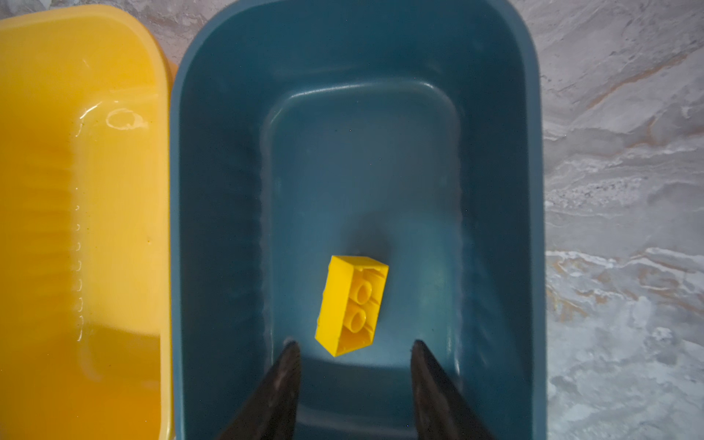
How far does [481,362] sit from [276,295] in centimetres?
13.5

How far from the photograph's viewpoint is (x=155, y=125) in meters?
0.194

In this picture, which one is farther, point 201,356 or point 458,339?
point 458,339

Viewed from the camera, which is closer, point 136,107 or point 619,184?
point 619,184

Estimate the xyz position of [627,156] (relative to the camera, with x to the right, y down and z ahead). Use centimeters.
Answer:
(16.3, -3.2, 14.7)

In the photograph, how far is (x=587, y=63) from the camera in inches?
5.90

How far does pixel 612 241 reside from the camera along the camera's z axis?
14.8 cm

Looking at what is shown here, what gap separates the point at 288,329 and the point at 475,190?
5.93 inches

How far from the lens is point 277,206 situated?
0.176 meters

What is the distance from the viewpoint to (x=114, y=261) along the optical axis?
20.1 centimetres

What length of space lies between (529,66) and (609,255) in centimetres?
12.7

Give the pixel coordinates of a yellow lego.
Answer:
[352, 304]

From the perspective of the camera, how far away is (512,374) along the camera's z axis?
108mm

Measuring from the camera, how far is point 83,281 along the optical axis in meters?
0.204

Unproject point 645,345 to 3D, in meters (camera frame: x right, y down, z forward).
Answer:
(0.172, 0.072, 0.145)

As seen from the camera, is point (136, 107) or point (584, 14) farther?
point (136, 107)

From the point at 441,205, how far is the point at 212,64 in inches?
5.85

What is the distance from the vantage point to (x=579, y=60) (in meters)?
0.151
